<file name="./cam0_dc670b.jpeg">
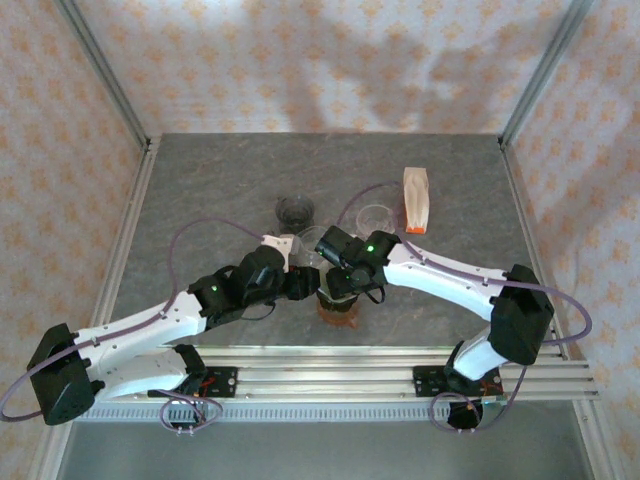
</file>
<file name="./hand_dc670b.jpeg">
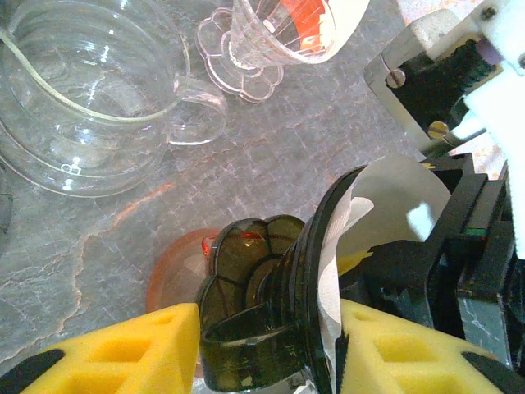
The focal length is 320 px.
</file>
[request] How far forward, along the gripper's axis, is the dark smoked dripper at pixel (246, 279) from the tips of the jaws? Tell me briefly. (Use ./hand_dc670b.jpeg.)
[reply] Close to 2.2 inches.
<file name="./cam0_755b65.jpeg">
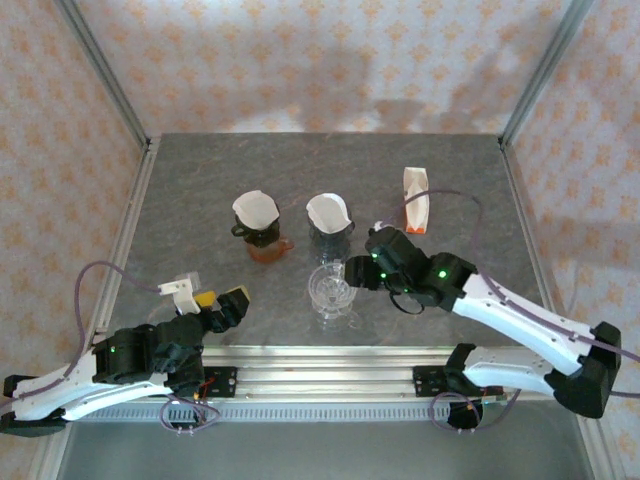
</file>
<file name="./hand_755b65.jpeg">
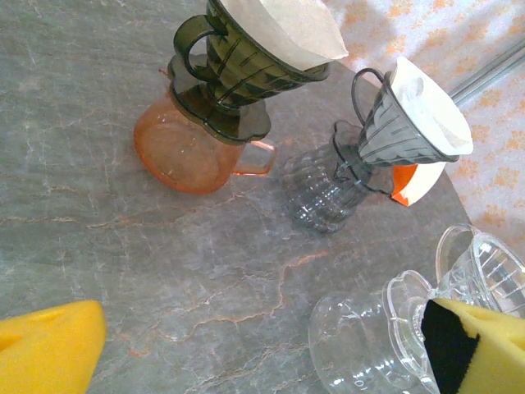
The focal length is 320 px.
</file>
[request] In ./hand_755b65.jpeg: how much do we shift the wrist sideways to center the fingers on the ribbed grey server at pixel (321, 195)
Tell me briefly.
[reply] 2.5 inches right, more or less.
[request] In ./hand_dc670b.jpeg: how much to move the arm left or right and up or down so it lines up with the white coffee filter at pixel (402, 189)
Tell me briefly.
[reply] Slide 2.2 inches right and 0.8 inches up.
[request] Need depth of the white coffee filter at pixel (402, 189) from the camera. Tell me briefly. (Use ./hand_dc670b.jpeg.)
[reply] It's about 5.0 inches away.
